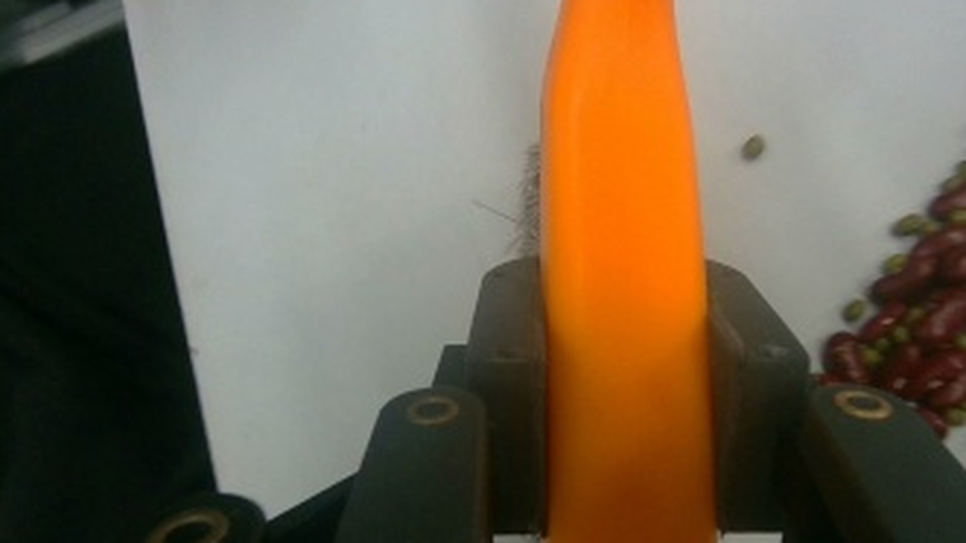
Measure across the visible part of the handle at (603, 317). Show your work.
Actual size ≈ 1.9 cm
Edges: (547, 318), (708, 317)
Apparent size = √((708 − 547)² + (318 − 317)²) = 161 px
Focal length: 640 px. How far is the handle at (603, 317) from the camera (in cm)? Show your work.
Distance from the camera = focal length × actual size ÷ apparent size = 640 × 1.9 ÷ 161 = 7.6 cm
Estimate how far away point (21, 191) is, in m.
0.28
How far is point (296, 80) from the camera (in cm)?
19.8
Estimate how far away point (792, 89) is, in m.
0.17
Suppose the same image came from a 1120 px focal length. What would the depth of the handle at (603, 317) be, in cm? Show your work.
Distance from the camera = focal length × actual size ÷ apparent size = 1120 × 1.9 ÷ 161 = 13.2 cm
